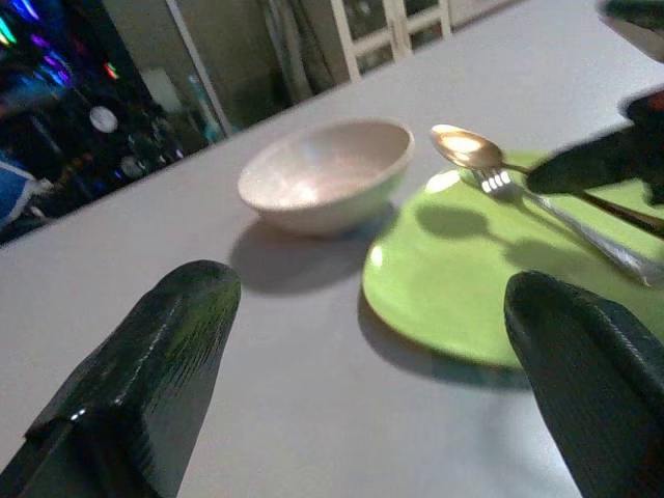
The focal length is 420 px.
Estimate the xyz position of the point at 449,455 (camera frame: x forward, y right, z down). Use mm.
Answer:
(201, 54, 99)

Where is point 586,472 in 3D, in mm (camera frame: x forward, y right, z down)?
(72, 43, 38)

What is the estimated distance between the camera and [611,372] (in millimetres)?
64

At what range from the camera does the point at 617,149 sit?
0.719 feet

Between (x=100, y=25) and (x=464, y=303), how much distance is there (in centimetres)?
105.3

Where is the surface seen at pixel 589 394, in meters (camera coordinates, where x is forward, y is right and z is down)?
(0.070, 0.042, 0.024)

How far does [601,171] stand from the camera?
22.9cm

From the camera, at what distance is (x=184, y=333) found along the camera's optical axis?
0.231ft

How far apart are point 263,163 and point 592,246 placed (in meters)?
0.276

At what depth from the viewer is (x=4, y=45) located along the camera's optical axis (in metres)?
0.932

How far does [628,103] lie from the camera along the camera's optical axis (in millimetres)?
217

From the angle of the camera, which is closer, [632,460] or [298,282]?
[632,460]

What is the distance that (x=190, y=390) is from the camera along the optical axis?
0.246 ft

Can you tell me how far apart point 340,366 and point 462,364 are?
72mm

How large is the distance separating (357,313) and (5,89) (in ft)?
3.599

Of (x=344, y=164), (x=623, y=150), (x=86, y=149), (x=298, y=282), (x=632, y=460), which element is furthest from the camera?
(x=86, y=149)

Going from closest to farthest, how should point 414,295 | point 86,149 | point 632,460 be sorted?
point 632,460, point 414,295, point 86,149

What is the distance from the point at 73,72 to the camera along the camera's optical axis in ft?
3.206

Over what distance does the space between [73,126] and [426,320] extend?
35.07 inches

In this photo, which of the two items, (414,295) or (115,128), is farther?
(115,128)

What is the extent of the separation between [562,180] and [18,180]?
80.2cm

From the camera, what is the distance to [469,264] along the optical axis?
0.944 ft

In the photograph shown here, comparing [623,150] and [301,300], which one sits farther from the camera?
[301,300]
